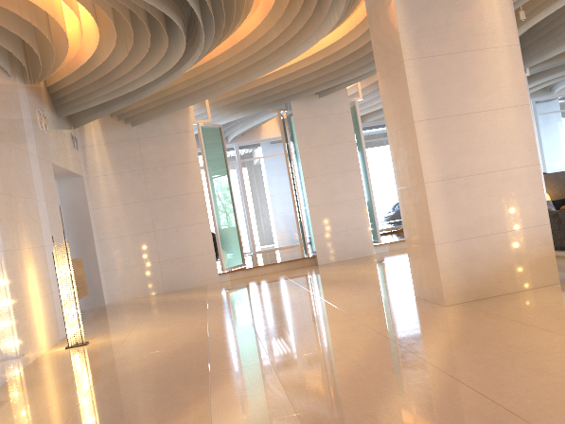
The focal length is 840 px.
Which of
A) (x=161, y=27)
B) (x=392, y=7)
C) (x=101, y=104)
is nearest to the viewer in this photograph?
(x=392, y=7)

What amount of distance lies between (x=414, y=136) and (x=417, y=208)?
81 cm

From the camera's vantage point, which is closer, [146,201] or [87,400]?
[87,400]

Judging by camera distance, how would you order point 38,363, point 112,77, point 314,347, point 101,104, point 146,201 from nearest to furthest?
point 314,347
point 38,363
point 112,77
point 101,104
point 146,201

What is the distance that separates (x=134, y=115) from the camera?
1745 cm

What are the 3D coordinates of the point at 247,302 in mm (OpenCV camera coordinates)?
(-505, 1328, 12466)

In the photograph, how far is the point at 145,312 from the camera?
45.3ft

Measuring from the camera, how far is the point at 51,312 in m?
11.6

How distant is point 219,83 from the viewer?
14985 millimetres

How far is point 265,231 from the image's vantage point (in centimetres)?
2546

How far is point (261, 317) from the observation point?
10223 mm

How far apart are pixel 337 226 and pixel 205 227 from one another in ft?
9.09

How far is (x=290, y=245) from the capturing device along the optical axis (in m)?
25.4

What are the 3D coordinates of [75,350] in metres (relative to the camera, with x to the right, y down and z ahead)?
(-2.45, 1.65, 10.31)

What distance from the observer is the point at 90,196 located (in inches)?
697

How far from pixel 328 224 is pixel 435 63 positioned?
383 inches

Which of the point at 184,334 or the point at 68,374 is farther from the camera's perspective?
the point at 184,334

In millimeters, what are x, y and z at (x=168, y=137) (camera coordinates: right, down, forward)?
(-2354, -1555, 17888)

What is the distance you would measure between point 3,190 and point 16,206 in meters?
0.58

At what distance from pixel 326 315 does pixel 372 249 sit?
8.79 metres

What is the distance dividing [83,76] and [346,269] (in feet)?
18.5

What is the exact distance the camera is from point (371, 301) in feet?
32.2

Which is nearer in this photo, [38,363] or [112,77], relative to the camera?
[38,363]
